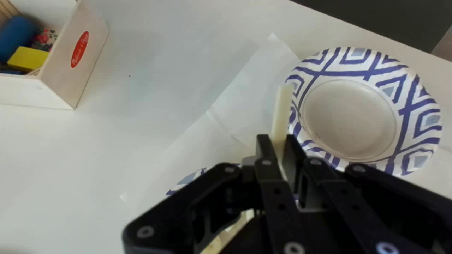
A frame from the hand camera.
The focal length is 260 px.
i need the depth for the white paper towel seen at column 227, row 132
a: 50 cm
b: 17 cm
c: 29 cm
c
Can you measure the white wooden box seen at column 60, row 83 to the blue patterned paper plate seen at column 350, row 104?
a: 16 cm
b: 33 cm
b
